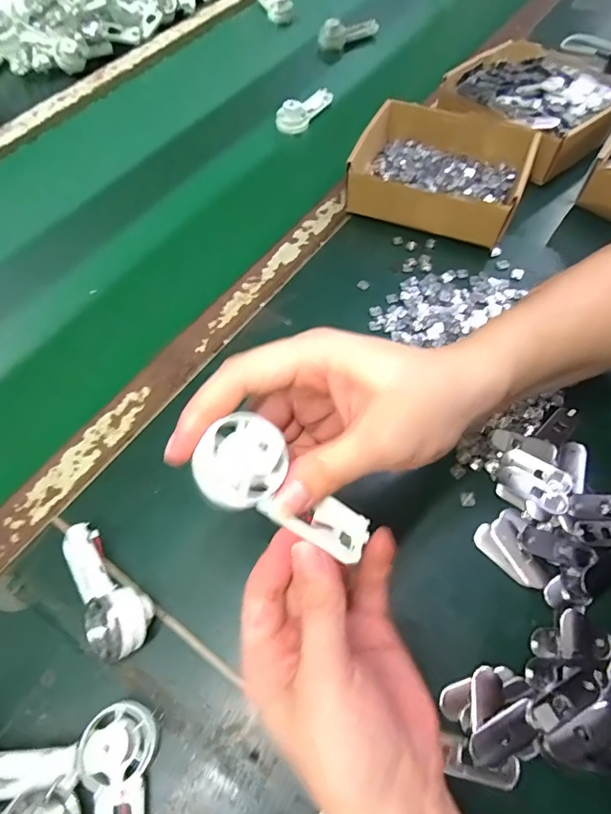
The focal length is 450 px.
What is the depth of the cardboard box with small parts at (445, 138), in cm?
48.0
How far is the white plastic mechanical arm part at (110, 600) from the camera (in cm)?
29.8
